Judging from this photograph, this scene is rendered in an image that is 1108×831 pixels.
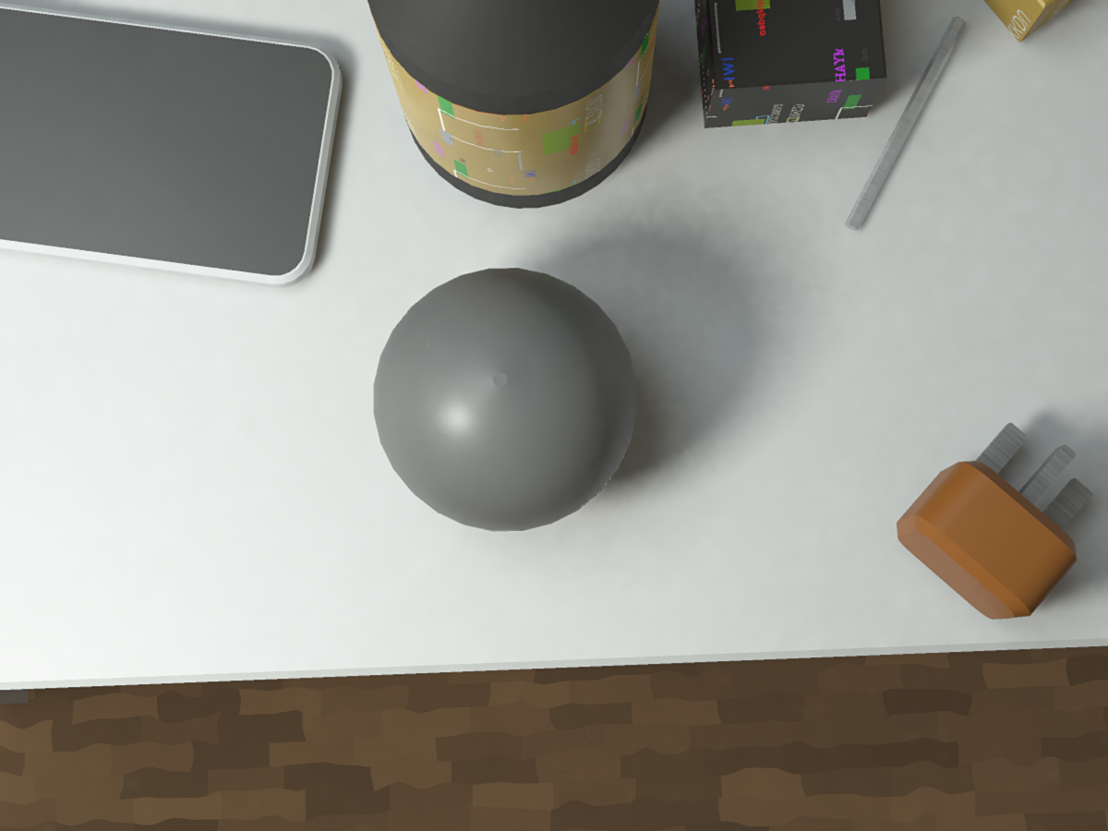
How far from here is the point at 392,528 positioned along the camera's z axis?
0.51 meters

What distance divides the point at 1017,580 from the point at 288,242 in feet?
0.69

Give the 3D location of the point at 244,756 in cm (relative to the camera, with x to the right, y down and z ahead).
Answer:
(-22.2, 24.5, 135.6)

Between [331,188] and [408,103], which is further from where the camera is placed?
[331,188]

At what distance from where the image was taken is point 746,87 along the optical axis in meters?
0.48

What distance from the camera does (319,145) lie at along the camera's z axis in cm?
51.3

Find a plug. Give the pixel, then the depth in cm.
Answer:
(995,529), 46.4 cm

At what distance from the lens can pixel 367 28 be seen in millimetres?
526

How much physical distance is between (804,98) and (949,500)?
11.4 centimetres

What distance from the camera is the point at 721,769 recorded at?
4.428 ft

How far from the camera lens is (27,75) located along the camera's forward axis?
1.697 ft

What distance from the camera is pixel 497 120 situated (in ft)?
1.43

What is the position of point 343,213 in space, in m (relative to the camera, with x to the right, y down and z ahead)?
(-0.058, -0.055, 0.519)

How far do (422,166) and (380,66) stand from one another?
31 mm

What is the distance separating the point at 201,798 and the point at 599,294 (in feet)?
3.05

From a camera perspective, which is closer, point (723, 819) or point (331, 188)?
point (331, 188)

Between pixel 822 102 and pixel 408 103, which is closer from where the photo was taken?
pixel 408 103

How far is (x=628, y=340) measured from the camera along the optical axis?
51.3 cm
